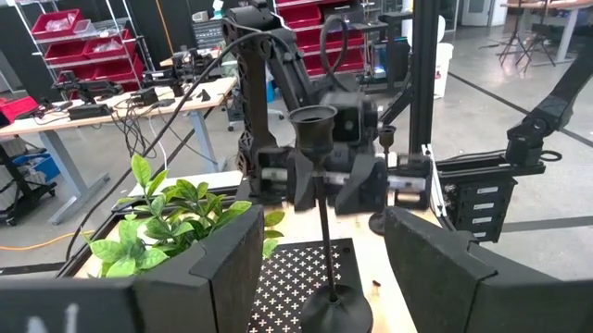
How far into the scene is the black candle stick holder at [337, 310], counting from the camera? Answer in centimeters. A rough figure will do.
27 cm.
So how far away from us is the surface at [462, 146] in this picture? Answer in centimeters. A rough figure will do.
256 cm.
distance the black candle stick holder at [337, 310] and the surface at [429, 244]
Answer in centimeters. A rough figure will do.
23 cm.
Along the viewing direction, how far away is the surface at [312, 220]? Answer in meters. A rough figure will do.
0.64 m.
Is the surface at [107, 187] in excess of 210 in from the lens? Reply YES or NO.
NO.
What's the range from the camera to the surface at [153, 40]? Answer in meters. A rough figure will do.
4.65 m.
